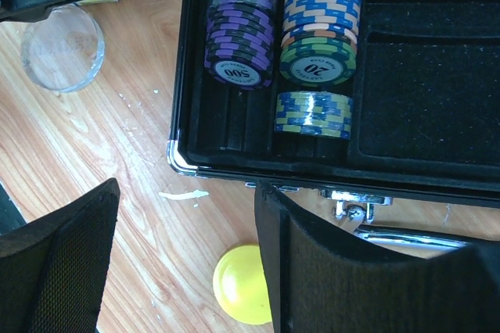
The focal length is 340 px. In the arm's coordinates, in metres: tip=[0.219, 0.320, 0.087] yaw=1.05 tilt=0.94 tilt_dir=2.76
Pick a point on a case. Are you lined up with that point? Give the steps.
Case: pixel (440, 147)
Going straight down, the gripper lands at: (204, 182)
Error right in the picture: about 0.132 m
Error up in the picture: about 0.019 m
Picture right, in the arm's axes = (cos(yaw), sin(yaw)) = (cos(1.05), sin(1.05)) = (0.498, 0.867)
Picture up, in the arm's axes = (-sin(yaw), cos(yaw)) = (-0.867, 0.498)
Move = error right * picture right + error up * picture up = 0.132 * (0.498, 0.867) + 0.019 * (-0.867, 0.498) = (0.049, 0.124) m
Goal = tip + move = (0.219, 0.320) + (0.049, 0.124) = (0.268, 0.444) m
Length of the move = sqrt(0.049^2 + 0.124^2) = 0.133 m
Lined up (within 0.02 m)? 0.133 >= 0.02, so no
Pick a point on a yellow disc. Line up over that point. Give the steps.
Yellow disc: pixel (239, 281)
Going straight down, the gripper lands at: (204, 182)
Error right in the picture: about 0.017 m
Error up in the picture: about -0.065 m
Picture right, in the arm's axes = (cos(yaw), sin(yaw)) = (cos(1.05), sin(1.05)) = (0.498, 0.867)
Picture up, in the arm's axes = (-sin(yaw), cos(yaw)) = (-0.867, 0.498)
Move = error right * picture right + error up * picture up = 0.017 * (0.498, 0.867) + (-0.065) * (-0.867, 0.498) = (0.065, -0.018) m
Goal = tip + move = (0.219, 0.320) + (0.065, -0.018) = (0.284, 0.302) m
Length of the move = sqrt(0.065^2 + (-0.018)^2) = 0.067 m
Lined up to begin with (within 0.02 m)? 0.067 >= 0.02, so no
